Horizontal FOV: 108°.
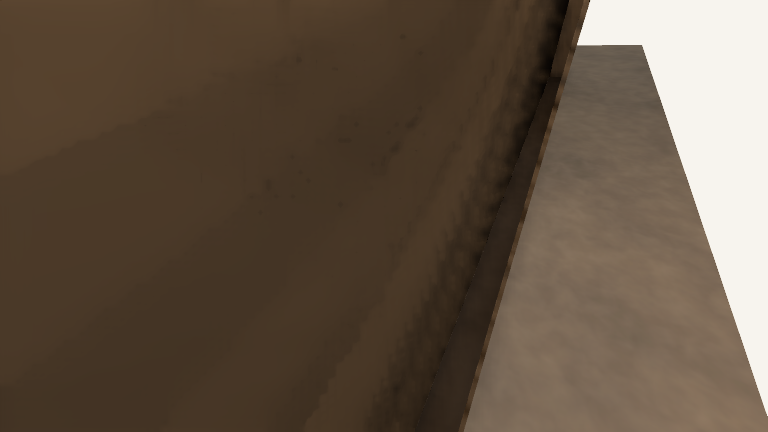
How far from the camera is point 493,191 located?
558mm

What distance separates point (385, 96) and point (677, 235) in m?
0.897

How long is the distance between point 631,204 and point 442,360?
68.0 cm

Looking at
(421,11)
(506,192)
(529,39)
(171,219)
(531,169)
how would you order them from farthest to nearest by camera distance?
(531,169), (506,192), (529,39), (421,11), (171,219)

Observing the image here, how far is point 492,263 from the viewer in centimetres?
66.7

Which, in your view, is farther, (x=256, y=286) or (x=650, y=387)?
(x=650, y=387)

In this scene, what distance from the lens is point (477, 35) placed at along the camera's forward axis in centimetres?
20.1

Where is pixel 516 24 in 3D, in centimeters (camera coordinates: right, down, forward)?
(15.1, -21.8, 32.0)

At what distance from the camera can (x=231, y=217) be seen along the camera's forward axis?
0.219ft

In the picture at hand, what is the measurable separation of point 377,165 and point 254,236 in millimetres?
63

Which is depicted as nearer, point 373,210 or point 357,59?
point 357,59

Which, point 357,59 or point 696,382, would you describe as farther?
point 696,382

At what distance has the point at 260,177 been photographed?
0.071m

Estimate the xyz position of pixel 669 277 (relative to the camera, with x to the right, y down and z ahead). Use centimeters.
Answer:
(60.1, 13.0, 59.2)

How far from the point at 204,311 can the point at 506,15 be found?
1.081 ft

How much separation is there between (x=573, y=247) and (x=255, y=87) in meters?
0.788

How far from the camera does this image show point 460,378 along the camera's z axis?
49.4 centimetres

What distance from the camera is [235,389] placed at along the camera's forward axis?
0.270 feet

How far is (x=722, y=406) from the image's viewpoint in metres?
0.428

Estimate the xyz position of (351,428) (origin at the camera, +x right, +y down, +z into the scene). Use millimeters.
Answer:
(-21, 136, 180)

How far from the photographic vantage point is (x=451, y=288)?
1.312 ft

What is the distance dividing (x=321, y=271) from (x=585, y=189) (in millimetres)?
951

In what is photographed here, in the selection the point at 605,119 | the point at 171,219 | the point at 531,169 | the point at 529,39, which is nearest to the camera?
the point at 171,219
